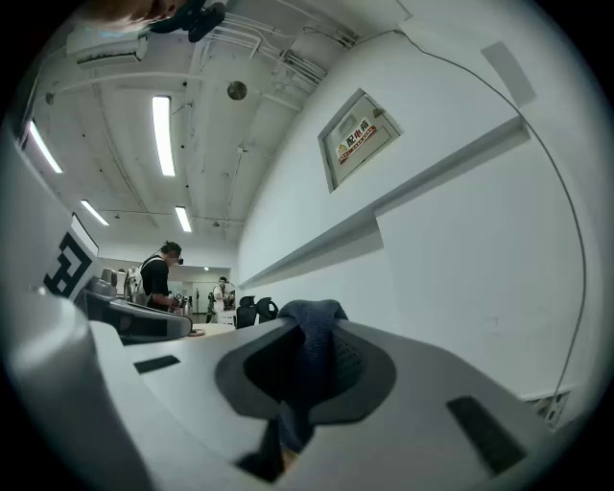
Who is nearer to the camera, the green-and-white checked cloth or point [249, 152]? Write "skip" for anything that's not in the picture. skip
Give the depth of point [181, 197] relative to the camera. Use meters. 2.60m.
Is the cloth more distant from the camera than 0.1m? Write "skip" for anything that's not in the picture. No.
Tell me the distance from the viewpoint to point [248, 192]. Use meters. 2.55m.
